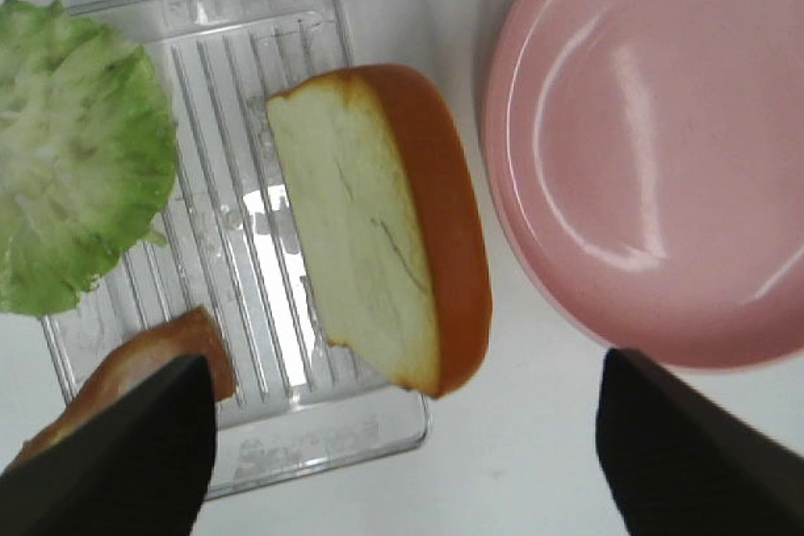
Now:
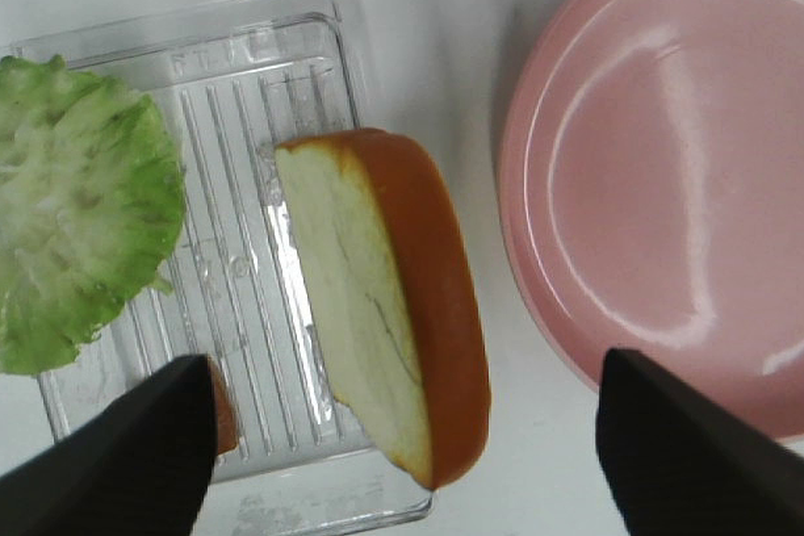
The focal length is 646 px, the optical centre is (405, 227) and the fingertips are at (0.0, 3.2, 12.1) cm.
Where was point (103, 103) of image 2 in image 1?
[99, 51]
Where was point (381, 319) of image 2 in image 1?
[388, 240]
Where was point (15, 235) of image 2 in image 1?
[15, 181]
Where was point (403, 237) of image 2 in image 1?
[413, 153]
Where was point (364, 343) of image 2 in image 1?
[367, 271]
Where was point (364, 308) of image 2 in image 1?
[369, 234]
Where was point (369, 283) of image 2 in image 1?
[375, 207]
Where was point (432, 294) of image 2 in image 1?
[440, 207]
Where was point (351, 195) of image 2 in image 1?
[357, 123]
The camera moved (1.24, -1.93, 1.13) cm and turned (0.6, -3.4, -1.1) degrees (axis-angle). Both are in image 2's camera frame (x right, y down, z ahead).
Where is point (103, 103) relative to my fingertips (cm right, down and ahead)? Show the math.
Same point in image 1: (99, 51)
Lens distortion: small
Without the rotation = (99, 51) rotated by (-0.6, 3.4, 1.1) degrees = (149, 57)
Shift in x = 149 - 103 = 46 px
Pixels from centre = 149 - 405 = -256 px
Depth = (focal length * move right - pixels from centre * move ahead) / shift = (646 * 1.24 - (-256) * 1.13) / 46 = (801.04 - (-289.28)) / 46 = 1090.32 / 46 = 23.7 cm
Right of the camera ≈ -10.9 cm
Down from the camera ≈ -4.5 cm
Offset = (right, down, depth) - fingertips = (-10.9, -4.5, 23.7) - (0.0, 3.2, 12.1) = (-10.9, -7.7, 11.6) cm
Is that point where the fingertips would close? no
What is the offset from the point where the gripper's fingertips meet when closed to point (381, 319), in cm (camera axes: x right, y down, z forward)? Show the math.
Same point in image 1: (388, 240)
Lens distortion: small
Without the rotation = (388, 240) rotated by (-0.6, 3.4, 1.1) degrees = (426, 247)
Shift in y = 247 - 319 = -72 px
Pixels from centre = 247 - 227 = 20 px
Depth = (focal length * move down - pixels from centre * move ahead) / shift = (646 * (-1.93) - 20 * 1.13) / (-72) = (-1246.78 - 22.6) / (-72) = -1269.38 / (-72) = 17.6 cm
Right of the camera = (x - centre x) * depth / focal length = (381 - 405) * 17.6 / 646 = -0.7 cm
Down from the camera = (y - centre y) * depth / focal length = (319 - 227) * 17.6 / 646 = 2.5 cm
Offset = (right, down, depth) - fingertips = (-0.7, 2.5, 17.6) - (0.0, 3.2, 12.1) = (-0.7, -0.7, 5.5) cm
Is that point where the fingertips would close? no
